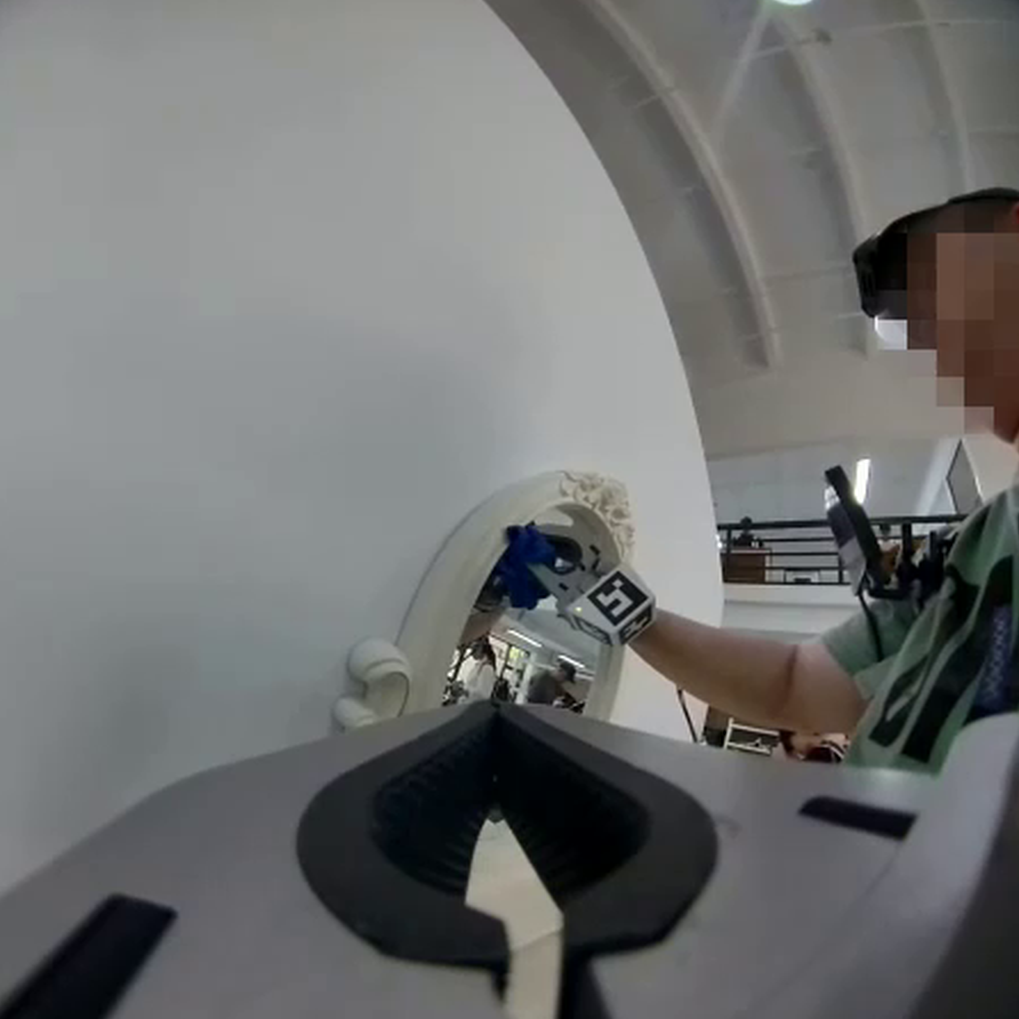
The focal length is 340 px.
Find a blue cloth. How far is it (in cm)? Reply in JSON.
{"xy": [528, 549], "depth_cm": 44.6}
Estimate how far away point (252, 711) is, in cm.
25.3
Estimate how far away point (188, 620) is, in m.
0.227
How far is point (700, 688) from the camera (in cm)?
38.6
